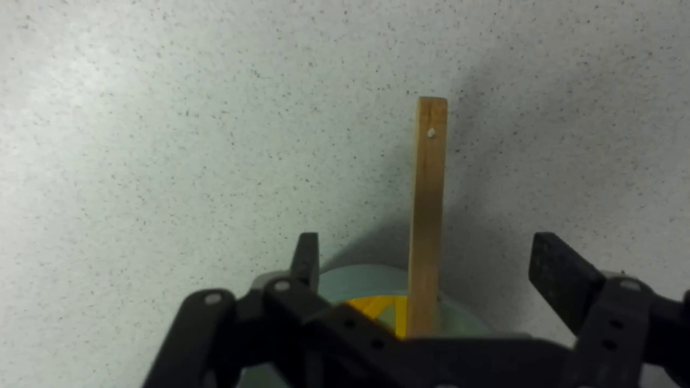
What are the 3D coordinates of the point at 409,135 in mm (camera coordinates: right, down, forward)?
(42, -39, 262)

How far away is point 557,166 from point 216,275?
10.15 inches

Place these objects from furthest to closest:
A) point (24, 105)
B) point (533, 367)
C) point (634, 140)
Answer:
point (634, 140), point (24, 105), point (533, 367)

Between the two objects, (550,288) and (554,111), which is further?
(554,111)

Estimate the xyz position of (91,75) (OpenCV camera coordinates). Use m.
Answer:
(-0.148, -0.069, 0.230)

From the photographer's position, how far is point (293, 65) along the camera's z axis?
237 millimetres

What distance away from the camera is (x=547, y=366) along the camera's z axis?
0.283 feet

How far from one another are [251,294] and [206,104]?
16.0 centimetres

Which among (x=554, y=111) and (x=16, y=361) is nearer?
(x=554, y=111)

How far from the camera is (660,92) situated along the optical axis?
268 mm

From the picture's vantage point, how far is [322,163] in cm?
26.3

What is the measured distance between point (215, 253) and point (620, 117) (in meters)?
0.30

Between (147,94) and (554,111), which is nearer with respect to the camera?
(147,94)

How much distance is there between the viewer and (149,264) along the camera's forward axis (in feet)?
0.93

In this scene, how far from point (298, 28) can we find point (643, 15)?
0.703 feet

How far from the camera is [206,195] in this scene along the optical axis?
265 millimetres

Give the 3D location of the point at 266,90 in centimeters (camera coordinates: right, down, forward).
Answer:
(-4.9, -6.4, 24.1)

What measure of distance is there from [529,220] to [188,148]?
246 millimetres

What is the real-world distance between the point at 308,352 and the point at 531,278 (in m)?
0.10

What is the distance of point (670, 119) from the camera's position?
276 millimetres

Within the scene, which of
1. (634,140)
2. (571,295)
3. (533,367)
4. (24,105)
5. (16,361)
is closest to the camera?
(533,367)

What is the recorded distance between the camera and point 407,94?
251 millimetres

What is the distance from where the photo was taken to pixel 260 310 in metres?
0.11
